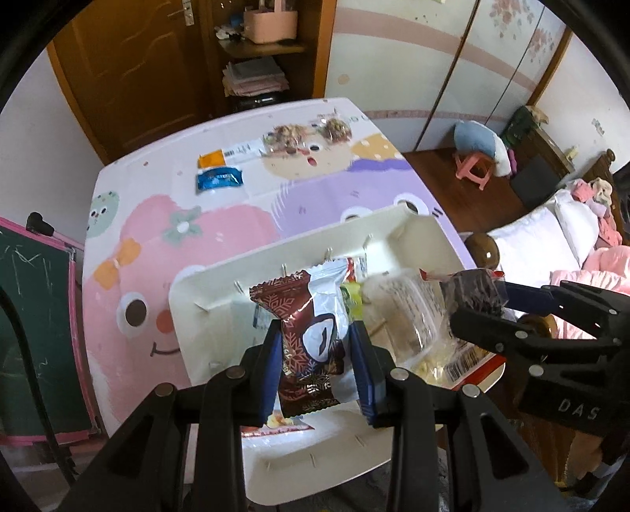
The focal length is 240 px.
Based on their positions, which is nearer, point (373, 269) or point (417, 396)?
point (417, 396)

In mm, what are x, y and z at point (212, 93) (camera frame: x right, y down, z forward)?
(-600, -1034, 1080)

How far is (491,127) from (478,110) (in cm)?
40.3

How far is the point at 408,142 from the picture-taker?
4.333ft

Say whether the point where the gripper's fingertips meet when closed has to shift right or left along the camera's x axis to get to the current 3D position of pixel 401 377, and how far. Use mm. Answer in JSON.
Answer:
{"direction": "right", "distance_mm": 31}

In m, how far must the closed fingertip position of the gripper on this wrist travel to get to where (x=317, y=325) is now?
0.02

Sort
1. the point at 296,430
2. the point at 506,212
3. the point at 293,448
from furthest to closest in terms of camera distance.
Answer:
the point at 506,212, the point at 293,448, the point at 296,430

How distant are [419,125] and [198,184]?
1387 millimetres

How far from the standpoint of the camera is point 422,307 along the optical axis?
0.25m

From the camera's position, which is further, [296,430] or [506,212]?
[506,212]

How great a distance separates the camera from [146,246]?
0.32 meters

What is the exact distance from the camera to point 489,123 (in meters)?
1.32

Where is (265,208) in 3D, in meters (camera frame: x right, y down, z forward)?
(-0.073, -0.090, 0.360)

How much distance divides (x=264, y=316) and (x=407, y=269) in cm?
20.3

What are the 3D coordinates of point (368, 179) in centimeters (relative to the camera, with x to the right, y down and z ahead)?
(9.7, -15.4, 39.9)

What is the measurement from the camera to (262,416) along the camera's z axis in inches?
2.53

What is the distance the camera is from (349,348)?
11.4cm

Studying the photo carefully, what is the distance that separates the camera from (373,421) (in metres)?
0.07

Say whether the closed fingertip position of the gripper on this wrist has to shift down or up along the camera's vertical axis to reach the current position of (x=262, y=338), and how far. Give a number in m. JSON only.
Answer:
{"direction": "down", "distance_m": 0.036}

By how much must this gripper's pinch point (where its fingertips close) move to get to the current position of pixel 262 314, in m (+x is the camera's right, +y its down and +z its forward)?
(-0.055, 0.017, 0.127)

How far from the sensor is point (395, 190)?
1.297 feet

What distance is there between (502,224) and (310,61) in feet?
5.09

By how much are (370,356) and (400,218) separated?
25.6 centimetres

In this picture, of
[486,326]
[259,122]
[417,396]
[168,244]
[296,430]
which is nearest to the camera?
[417,396]

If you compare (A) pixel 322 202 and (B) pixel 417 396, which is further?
(A) pixel 322 202

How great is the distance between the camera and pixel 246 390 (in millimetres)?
72

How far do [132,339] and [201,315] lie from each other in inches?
5.15
